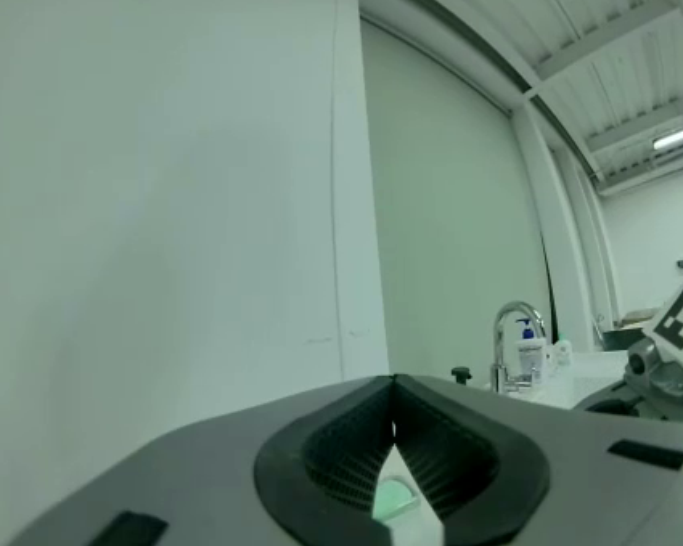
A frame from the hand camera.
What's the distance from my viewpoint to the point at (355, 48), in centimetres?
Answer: ~57.6 centimetres
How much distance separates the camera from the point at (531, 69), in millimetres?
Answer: ~1103 millimetres
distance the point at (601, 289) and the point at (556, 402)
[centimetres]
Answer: ~208.0 centimetres
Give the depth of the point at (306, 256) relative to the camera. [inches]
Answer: ~16.7 inches
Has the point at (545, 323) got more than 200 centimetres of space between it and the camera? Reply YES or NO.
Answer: NO
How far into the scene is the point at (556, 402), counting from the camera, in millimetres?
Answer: ~479 millimetres
